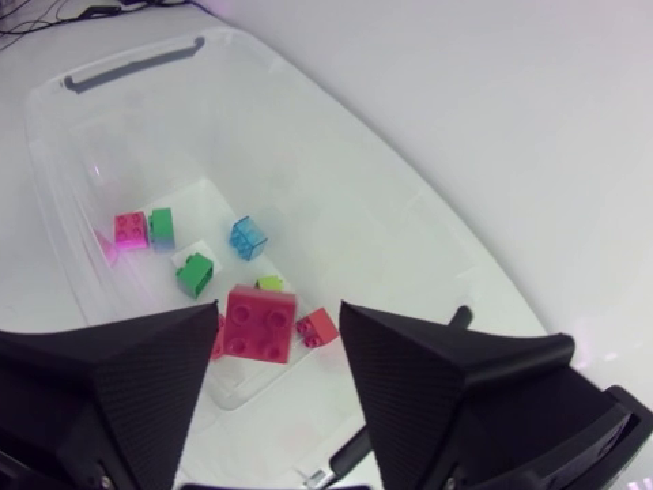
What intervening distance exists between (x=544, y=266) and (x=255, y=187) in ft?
1.51

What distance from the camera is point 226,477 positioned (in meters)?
0.21

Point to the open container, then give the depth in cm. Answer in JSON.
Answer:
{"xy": [132, 61], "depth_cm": 16.9}

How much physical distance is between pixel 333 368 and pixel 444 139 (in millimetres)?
358

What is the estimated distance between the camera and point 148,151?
24.5 centimetres

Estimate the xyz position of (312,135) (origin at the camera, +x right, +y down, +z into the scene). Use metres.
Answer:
(-0.009, -0.079, 0.215)

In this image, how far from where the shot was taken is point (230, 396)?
0.812 feet

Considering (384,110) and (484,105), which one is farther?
(384,110)

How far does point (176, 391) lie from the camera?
7.5 cm

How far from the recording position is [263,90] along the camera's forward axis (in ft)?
0.72

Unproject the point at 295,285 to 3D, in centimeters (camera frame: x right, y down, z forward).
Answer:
(-3.2, 4.2, 32.2)

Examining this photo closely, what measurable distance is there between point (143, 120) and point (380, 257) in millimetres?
301

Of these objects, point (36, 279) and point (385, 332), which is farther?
point (36, 279)

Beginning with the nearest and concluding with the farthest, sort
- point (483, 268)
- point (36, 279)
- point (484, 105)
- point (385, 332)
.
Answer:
point (385, 332)
point (36, 279)
point (484, 105)
point (483, 268)

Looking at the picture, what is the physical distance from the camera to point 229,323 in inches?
5.63

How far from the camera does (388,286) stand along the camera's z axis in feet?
1.20

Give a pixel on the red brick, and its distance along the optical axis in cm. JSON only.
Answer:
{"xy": [259, 324], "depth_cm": 14.4}

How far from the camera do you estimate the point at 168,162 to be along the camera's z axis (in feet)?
0.90

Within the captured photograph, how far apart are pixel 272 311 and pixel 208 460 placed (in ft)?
0.63
